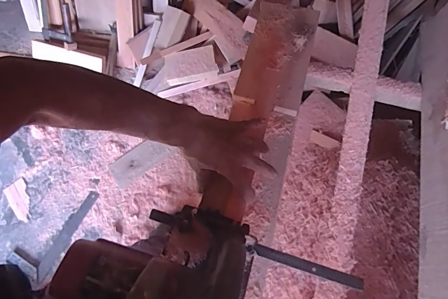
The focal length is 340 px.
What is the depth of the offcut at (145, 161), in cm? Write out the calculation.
Edge pixels: (117, 184), (170, 147)
True size ≈ 26.2 cm
Apparent size = √((170 - 117)² + (184 - 147)²) = 65 px
Distance = focal length · true size / apparent size = 340 · 26.2 / 65 = 137.0 cm
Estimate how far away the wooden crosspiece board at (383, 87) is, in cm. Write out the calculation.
Edge pixels: (306, 75), (421, 96)
True size ≈ 29.9 cm
Apparent size = √((421 - 306)² + (96 - 75)²) = 117 px
Distance = focal length · true size / apparent size = 340 · 29.9 / 117 = 86.9 cm
